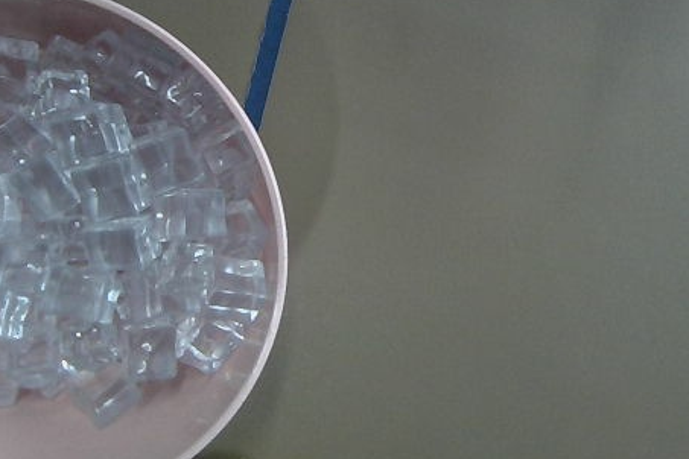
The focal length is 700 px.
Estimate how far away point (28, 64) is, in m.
0.295
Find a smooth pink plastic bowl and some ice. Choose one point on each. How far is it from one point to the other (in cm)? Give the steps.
Smooth pink plastic bowl: at (31, 456), depth ≈ 29.5 cm
Ice: at (186, 213), depth ≈ 29.6 cm
Offset across the image ≈ 12.1 cm
Depth offset = 29.6 - 29.5 = 0.1 cm
Straight-line distance = √(offset across the image² + depth offset²) = √(12.1² + 0.1²) = 12.1 cm
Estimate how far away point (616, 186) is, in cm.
36.3
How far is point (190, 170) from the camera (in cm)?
29.6
